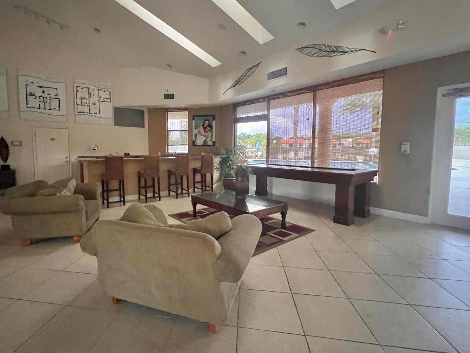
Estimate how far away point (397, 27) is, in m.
3.49
